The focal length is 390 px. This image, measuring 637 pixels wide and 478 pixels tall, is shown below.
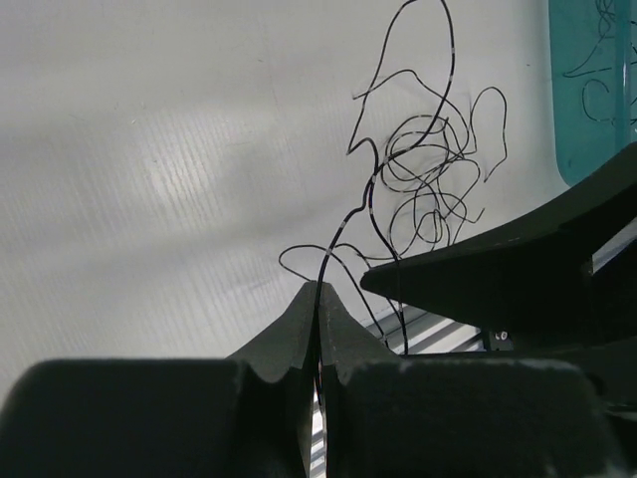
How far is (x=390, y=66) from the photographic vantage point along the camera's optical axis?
322 millimetres

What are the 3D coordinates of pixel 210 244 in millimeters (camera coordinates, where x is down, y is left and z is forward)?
(-3, 71, 277)

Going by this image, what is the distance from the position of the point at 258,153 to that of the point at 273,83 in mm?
52

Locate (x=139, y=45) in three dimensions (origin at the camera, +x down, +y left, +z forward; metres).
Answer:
(-0.127, 0.105, 0.239)

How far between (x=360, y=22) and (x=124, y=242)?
0.24m

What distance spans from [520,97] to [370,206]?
0.722 feet

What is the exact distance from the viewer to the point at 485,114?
378 millimetres

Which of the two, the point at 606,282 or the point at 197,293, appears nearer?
the point at 606,282

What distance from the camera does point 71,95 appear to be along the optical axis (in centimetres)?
22.8

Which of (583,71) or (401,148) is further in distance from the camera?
(583,71)

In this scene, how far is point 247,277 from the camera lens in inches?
11.57

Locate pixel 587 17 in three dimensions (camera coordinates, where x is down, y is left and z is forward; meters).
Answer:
(-0.225, -0.273, 0.365)

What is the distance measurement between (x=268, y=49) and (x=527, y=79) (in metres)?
0.29

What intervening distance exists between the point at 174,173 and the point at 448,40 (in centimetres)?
27.3

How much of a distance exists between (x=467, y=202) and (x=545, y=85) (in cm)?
17.1

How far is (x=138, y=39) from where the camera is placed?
239mm

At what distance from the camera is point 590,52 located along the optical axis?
1.217ft

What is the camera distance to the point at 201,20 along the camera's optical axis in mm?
252

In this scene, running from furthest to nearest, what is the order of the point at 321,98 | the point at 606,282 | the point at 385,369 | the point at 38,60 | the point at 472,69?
the point at 472,69 → the point at 321,98 → the point at 38,60 → the point at 606,282 → the point at 385,369

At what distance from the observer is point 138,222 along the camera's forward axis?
0.25m

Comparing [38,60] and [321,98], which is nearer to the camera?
[38,60]

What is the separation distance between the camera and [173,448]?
0.03 m

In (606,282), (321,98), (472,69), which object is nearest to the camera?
(606,282)
